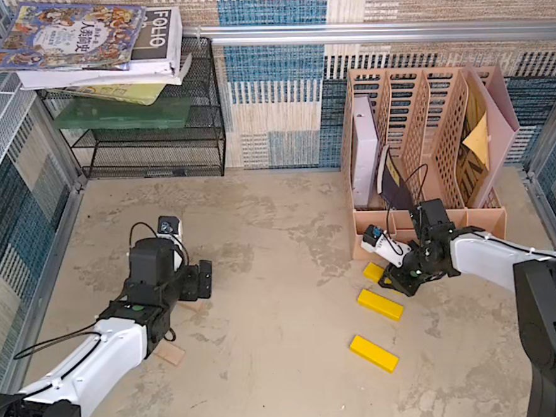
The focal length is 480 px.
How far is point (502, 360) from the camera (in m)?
0.908
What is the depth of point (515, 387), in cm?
88.4
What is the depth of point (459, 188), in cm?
107.5
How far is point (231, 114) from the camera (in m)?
1.142
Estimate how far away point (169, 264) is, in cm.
71.3
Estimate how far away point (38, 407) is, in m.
0.457
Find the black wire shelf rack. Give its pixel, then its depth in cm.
(198, 148), 121.2 cm
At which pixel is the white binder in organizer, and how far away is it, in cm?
(365, 134), 100.7 cm
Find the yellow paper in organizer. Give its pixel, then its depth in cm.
(477, 140), 92.3 cm
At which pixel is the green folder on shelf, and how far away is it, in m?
(162, 114), 1.020 m
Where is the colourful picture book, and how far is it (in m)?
(36, 37), 0.829 m
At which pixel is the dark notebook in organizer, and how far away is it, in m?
(396, 189), 1.099 m
